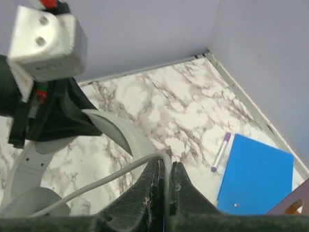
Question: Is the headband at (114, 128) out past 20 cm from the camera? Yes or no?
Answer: Yes.

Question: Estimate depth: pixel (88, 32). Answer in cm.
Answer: 71.0 cm.

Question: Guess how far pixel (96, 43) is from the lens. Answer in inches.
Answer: 29.3 in.

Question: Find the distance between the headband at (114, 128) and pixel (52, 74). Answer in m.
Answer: 0.097 m.

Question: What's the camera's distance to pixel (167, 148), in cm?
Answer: 65.5 cm.

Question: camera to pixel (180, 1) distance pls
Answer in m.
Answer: 0.754 m.

